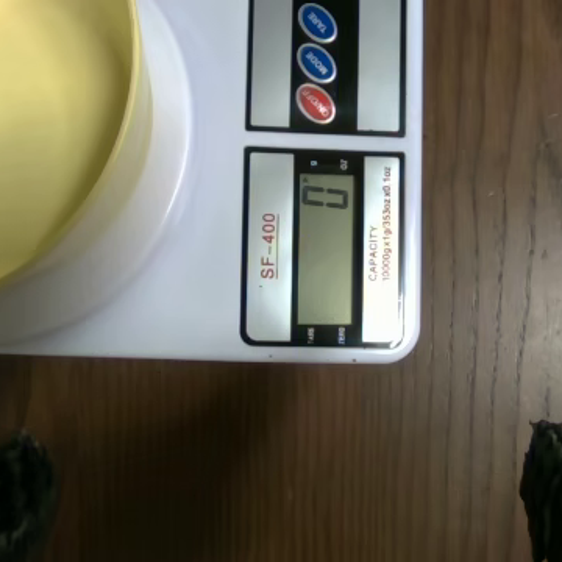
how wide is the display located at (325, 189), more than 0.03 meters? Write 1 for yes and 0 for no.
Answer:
0
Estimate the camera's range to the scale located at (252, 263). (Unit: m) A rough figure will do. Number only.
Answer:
0.17
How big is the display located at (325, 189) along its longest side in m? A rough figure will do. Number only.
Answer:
0.05
